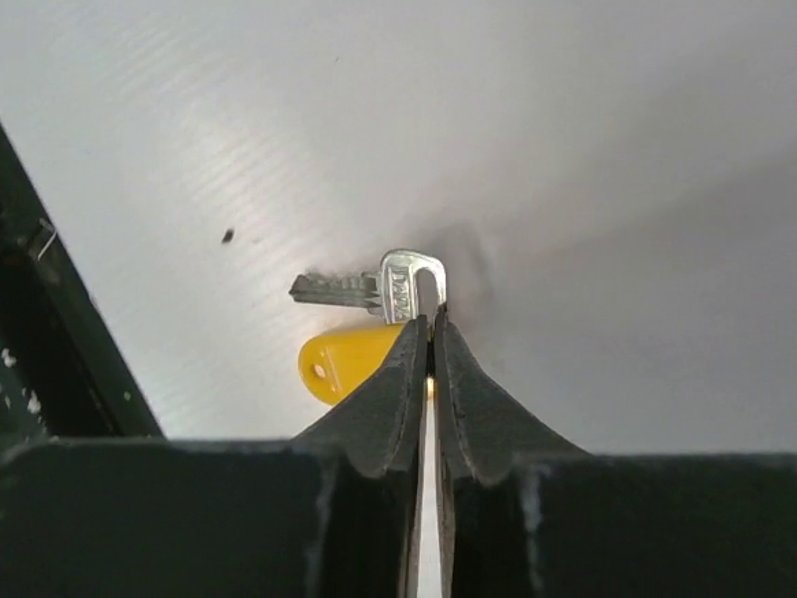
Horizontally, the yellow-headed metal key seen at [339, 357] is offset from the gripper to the left.
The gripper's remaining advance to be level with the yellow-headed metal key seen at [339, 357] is 6 mm.
